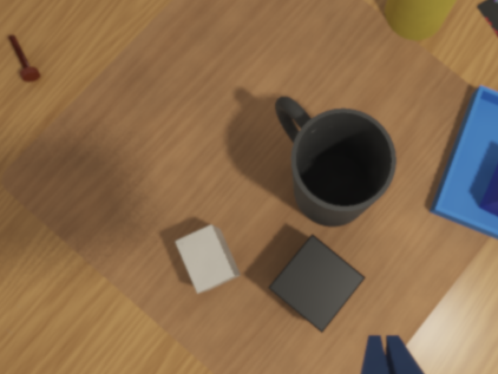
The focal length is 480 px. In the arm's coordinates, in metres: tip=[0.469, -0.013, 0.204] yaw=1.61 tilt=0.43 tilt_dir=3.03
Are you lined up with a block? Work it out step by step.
Block: pixel (208, 258)
Going straight down, the gripper lands at: (325, 297)
Gap right in the picture ≈ -0.086 m
Gap up in the picture ≈ 0.028 m
Picture right, in the arm's axes = (cos(yaw), sin(yaw)) = (cos(1.61), sin(1.61)) = (-0.039, 0.999)
Picture up, in the arm's axes = (-sin(yaw), cos(yaw)) = (-0.999, -0.039)
Move = gap right × picture right + gap up × picture up = -0.086 × (-0.039, 0.999) + 0.028 × (-0.999, -0.039) = (-0.025, -0.087) m
Goal = tip + move = (0.469, -0.013) + (-0.025, -0.087) = (0.444, -0.100) m
Length of the move = √((-0.025)² + (-0.087)²) = 0.091 m
Lined up (within 0.02 m)? 0.091 ≥ 0.02, so no
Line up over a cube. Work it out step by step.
Cube: pixel (316, 283)
Going straight down, the gripper lands at: (325, 297)
Gap right in the picture ≈ -0.006 m
Gap up in the picture ≈ 0.009 m
Picture right, in the arm's axes = (cos(yaw), sin(yaw)) = (cos(1.61), sin(1.61)) = (-0.039, 0.999)
Picture up, in the arm's axes = (-sin(yaw), cos(yaw)) = (-0.999, -0.039)
Move = gap right × picture right + gap up × picture up = -0.006 × (-0.039, 0.999) + 0.009 × (-0.999, -0.039) = (-0.009, -0.006) m
Goal = tip + move = (0.469, -0.013) + (-0.009, -0.006) = (0.460, -0.019) m
Length of the move = √((-0.009)² + (-0.006)²) = 0.011 m
Lined up before the move (within 0.02 m)? 0.011 < 0.02, so yes
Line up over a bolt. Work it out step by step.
Bolt: pixel (26, 70)
Going straight down, the gripper lands at: (325, 297)
Gap right in the picture ≈ -0.243 m
Gap up in the picture ≈ 0.187 m
Picture right, in the arm's axes = (cos(yaw), sin(yaw)) = (cos(1.61), sin(1.61)) = (-0.039, 0.999)
Picture up, in the arm's axes = (-sin(yaw), cos(yaw)) = (-0.999, -0.039)
Move = gap right × picture right + gap up × picture up = -0.243 × (-0.039, 0.999) + 0.187 × (-0.999, -0.039) = (-0.177, -0.250) m
Goal = tip + move = (0.469, -0.013) + (-0.177, -0.250) = (0.292, -0.263) m
Length of the move = √((-0.177)² + (-0.250)²) = 0.306 m
Lined up before the move (within 0.02 m)? 0.306 ≥ 0.02, so no
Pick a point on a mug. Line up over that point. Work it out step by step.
Mug: pixel (336, 161)
Going straight down, the gripper lands at: (325, 297)
Gap right in the picture ≈ 0.014 m
Gap up in the picture ≈ 0.110 m
Picture right, in the arm's axes = (cos(yaw), sin(yaw)) = (cos(1.61), sin(1.61)) = (-0.039, 0.999)
Picture up, in the arm's axes = (-sin(yaw), cos(yaw)) = (-0.999, -0.039)
Move = gap right × picture right + gap up × picture up = 0.014 × (-0.039, 0.999) + 0.110 × (-0.999, -0.039) = (-0.110, 0.010) m
Goal = tip + move = (0.469, -0.013) + (-0.110, 0.010) = (0.359, -0.003) m
Length of the move = √((-0.110)² + 0.010²) = 0.110 m
Lined up before the move (within 0.02 m)? 0.110 ≥ 0.02, so no
